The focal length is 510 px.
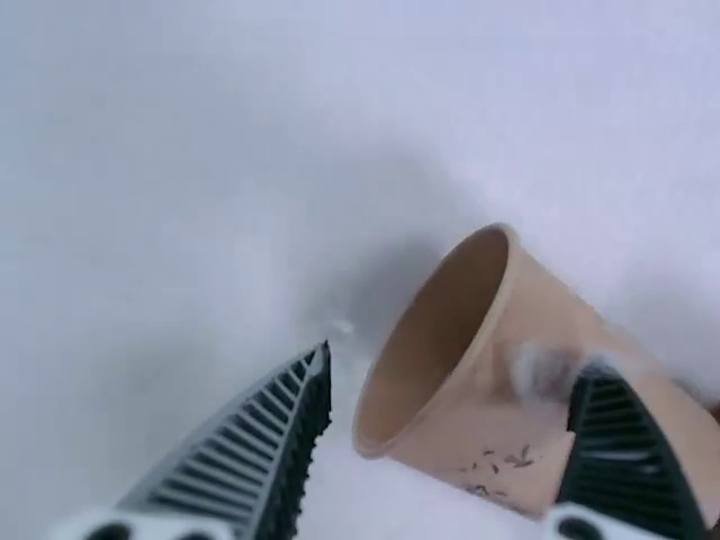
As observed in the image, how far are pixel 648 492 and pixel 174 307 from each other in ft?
0.539

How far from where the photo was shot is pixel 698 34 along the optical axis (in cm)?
16.7

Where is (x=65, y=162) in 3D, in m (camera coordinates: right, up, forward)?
(-0.112, 0.041, 0.193)

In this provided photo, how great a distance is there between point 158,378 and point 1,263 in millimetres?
76

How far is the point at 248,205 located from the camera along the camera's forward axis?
18.8 centimetres

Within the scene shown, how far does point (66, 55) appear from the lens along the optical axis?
0.188m

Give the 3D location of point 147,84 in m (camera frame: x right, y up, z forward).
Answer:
(-0.078, 0.068, 0.186)

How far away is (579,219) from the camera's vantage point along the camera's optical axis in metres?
0.177

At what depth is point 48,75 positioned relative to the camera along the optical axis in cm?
19.0

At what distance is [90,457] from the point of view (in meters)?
0.205

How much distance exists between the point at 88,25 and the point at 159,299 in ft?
0.340

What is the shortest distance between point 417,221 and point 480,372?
7.8cm

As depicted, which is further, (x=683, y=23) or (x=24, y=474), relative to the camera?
(x=24, y=474)

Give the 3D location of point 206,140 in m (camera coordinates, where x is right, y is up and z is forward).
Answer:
(-0.057, 0.048, 0.187)

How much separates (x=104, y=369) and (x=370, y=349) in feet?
0.346

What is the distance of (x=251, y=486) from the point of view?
3.43 inches

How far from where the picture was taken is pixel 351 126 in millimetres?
181

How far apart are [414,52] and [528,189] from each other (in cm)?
6.2

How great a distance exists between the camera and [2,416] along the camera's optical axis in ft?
0.680
